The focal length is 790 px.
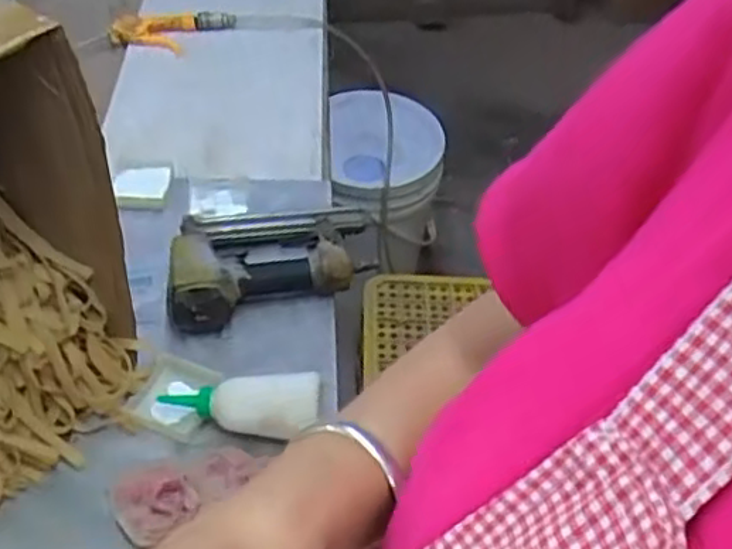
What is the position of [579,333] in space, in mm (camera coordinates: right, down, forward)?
(61, 17, 227)

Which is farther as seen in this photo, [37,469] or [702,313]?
[37,469]

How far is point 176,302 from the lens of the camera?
2.572 ft

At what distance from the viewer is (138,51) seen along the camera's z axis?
43.65 inches

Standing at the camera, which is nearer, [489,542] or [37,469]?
[489,542]

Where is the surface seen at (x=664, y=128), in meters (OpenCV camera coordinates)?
(0.093, -0.046, 0.247)

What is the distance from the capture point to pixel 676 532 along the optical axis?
16.9cm

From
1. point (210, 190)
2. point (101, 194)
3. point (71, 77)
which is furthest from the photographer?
point (210, 190)

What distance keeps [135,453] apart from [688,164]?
0.619 metres

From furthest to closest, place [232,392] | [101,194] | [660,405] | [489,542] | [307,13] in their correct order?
[307,13] > [232,392] > [101,194] > [489,542] > [660,405]

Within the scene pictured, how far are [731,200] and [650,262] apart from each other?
0.090ft

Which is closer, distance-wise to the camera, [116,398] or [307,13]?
[116,398]

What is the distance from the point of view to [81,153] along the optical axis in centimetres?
60.0

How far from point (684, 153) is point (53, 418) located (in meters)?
0.639

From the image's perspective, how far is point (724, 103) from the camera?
23.0 centimetres

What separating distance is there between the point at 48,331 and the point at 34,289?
39 millimetres

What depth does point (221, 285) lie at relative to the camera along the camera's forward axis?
2.646 ft

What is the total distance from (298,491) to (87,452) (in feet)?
1.722

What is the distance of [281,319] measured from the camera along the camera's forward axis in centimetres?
85.9

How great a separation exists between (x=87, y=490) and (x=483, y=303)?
1.576 ft

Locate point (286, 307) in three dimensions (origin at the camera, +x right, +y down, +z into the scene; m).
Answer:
(-0.087, 0.036, 0.866)

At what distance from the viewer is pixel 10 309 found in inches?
26.44

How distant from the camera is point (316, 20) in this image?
4.119ft
